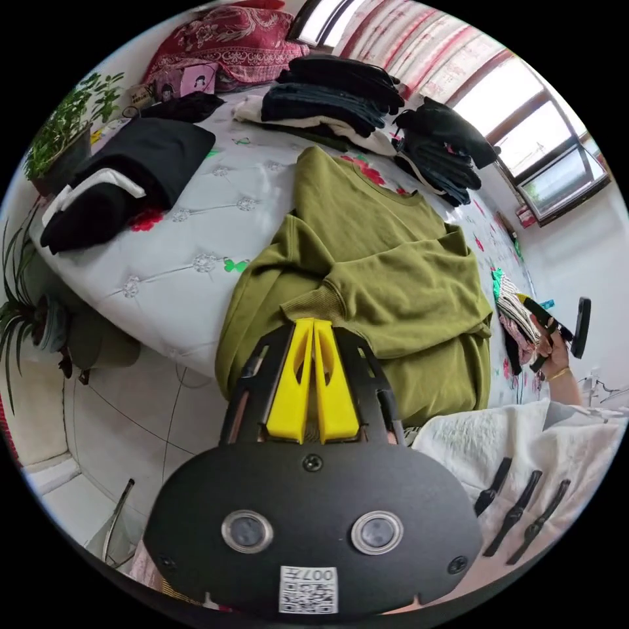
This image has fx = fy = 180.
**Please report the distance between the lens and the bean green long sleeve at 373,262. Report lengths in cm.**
32.7 centimetres

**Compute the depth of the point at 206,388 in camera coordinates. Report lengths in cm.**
98.6 centimetres

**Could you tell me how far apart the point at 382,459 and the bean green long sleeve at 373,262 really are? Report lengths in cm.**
33.0 centimetres

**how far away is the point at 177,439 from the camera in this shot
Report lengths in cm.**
82.4 centimetres

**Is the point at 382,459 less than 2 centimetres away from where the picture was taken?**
No

